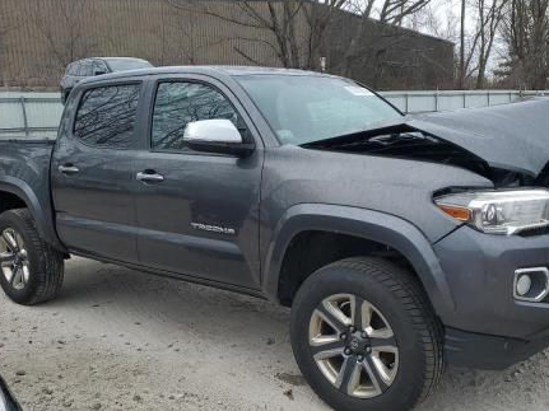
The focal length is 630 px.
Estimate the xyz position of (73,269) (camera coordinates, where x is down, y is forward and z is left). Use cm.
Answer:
(65, 641, 203)

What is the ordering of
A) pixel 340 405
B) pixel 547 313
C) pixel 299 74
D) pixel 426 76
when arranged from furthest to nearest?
pixel 426 76, pixel 299 74, pixel 340 405, pixel 547 313

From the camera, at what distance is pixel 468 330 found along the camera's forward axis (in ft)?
9.12

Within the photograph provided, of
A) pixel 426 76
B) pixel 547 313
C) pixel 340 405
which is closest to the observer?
pixel 547 313

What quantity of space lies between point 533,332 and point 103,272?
14.7 ft

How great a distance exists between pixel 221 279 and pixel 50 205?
1822 millimetres

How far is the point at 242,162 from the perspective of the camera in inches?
141

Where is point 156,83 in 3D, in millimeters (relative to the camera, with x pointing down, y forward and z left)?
(-813, 4300, 790)

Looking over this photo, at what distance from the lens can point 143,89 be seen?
14.3ft

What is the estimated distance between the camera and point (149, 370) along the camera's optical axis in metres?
3.89

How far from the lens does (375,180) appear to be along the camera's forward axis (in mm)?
3024

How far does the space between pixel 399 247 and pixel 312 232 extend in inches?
23.5

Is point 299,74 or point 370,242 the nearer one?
point 370,242

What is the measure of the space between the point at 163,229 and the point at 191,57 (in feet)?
129

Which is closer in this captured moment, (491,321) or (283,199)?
(491,321)

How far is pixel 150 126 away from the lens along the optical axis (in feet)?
13.9

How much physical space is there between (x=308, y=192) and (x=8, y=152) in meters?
3.07

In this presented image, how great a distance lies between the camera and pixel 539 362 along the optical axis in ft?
12.5

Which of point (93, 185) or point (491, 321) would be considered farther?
point (93, 185)

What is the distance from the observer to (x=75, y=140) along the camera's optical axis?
4.78m

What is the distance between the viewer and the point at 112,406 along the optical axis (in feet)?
11.3

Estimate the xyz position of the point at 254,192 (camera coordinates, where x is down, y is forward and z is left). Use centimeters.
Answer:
(-7, 349, 11)

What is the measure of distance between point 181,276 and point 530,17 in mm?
44303
